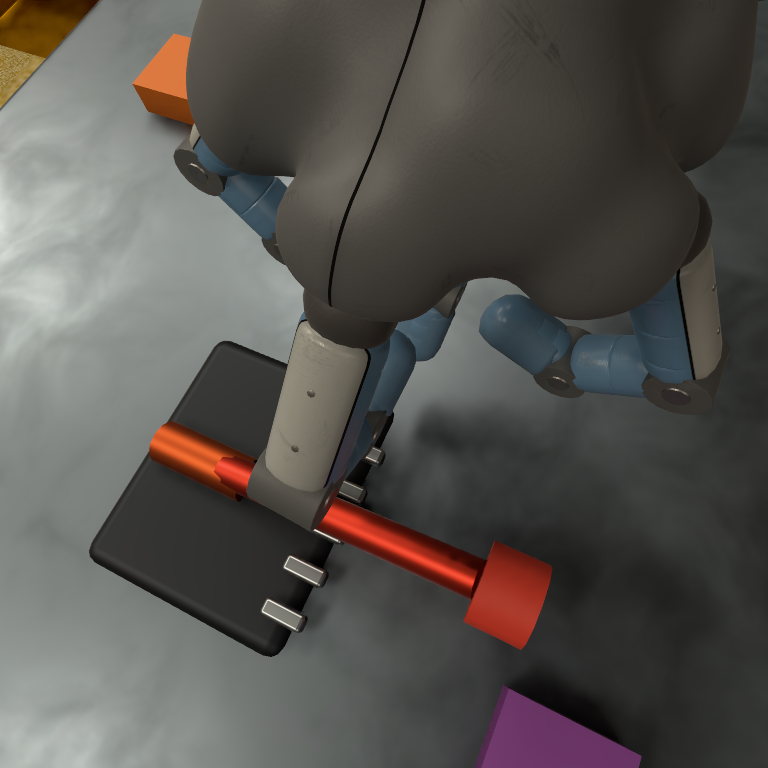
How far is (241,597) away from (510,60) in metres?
0.240

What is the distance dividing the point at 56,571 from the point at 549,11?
0.987 ft

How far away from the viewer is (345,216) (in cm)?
10.5

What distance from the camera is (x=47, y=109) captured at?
0.409 m

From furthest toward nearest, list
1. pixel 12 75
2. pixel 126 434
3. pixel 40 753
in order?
pixel 12 75 > pixel 126 434 > pixel 40 753

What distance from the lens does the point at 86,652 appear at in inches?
10.33

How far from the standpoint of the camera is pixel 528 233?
4.06 inches

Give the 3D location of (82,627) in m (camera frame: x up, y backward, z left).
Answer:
(-0.112, -0.267, 0.138)

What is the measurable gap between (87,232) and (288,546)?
23.8 centimetres

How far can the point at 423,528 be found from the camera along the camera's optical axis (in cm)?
27.0

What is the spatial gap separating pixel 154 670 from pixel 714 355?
0.255 m

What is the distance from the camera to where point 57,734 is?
250mm

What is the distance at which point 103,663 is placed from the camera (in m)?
0.260

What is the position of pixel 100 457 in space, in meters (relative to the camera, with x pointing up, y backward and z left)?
(-0.038, -0.300, 0.146)

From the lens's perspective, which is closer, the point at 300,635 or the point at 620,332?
the point at 300,635

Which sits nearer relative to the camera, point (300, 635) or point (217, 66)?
point (217, 66)

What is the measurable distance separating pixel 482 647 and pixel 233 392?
0.170 meters

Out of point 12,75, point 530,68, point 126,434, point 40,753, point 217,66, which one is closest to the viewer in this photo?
point 530,68

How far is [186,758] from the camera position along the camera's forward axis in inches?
9.53

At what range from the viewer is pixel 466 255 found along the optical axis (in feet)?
0.354

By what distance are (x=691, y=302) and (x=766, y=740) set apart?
188 mm

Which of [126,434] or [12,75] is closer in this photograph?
[126,434]

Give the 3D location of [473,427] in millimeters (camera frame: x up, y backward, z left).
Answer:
(-21, -287, -44)
